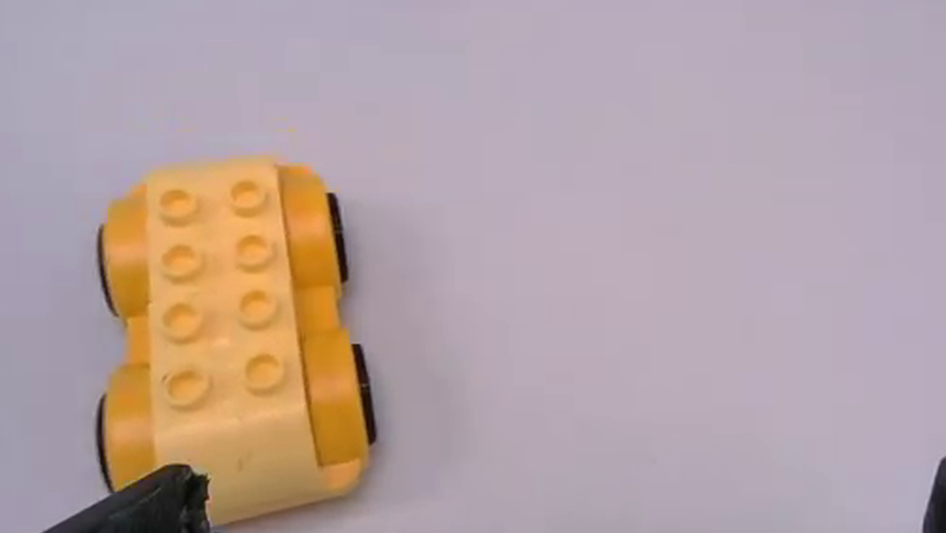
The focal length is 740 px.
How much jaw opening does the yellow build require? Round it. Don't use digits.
five centimetres
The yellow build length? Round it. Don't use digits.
nine centimetres
